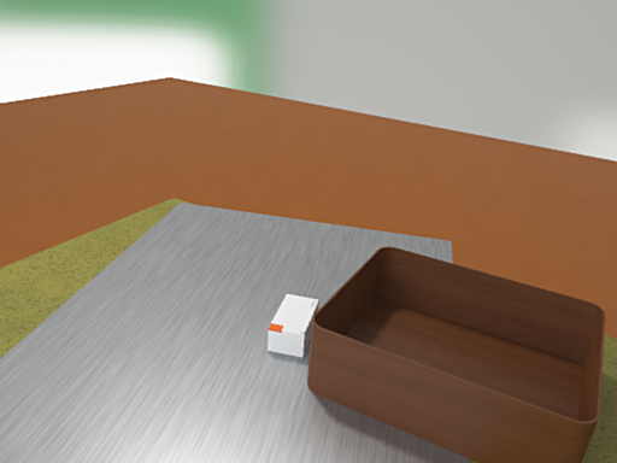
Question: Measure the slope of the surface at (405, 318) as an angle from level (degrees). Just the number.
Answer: 0

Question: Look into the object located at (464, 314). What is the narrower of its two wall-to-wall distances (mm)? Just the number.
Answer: 165

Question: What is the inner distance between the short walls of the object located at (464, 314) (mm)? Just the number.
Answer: 204

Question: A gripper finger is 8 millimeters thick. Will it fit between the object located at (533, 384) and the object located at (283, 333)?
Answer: Yep

